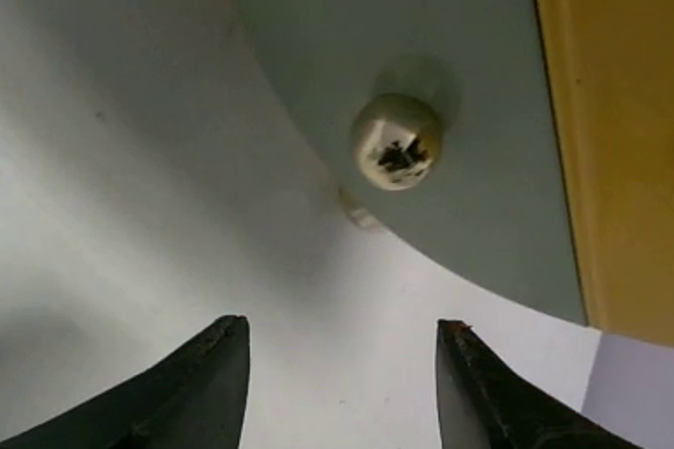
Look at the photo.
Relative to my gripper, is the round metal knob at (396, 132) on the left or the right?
Should be right.
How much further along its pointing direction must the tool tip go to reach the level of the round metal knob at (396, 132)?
Something like 4.6 cm.
